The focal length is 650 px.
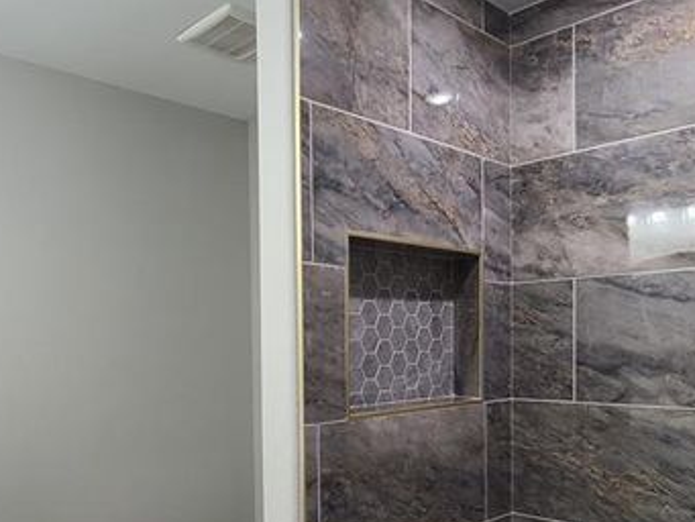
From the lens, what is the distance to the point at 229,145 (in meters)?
3.08

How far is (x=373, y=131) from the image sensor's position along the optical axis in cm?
175

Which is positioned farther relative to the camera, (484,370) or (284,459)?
(484,370)

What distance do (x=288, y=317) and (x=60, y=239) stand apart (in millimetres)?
1297

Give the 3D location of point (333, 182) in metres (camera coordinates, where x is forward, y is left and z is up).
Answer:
(1.62, 0.05, 0.17)

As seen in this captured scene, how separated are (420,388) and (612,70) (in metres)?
1.04

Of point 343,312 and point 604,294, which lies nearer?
point 343,312

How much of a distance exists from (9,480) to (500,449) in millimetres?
1694

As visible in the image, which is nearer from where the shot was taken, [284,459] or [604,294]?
[284,459]

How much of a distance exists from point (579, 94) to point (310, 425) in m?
1.30

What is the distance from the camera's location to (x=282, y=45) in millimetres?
1598

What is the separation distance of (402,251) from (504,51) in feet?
2.61

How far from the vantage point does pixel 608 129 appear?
2064mm

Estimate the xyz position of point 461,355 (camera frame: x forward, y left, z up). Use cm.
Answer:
(208, -34, -32)

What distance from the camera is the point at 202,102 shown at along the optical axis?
9.52ft

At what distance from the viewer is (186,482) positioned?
2657 mm

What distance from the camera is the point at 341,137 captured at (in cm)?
166

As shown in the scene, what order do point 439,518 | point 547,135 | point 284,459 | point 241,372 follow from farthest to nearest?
point 241,372 > point 547,135 > point 439,518 > point 284,459

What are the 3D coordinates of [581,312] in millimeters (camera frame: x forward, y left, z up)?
(2030, -673, -178)

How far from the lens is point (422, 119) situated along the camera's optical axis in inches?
76.1

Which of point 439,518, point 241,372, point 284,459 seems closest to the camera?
point 284,459

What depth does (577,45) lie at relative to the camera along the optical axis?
7.10ft

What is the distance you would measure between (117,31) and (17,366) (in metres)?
1.18
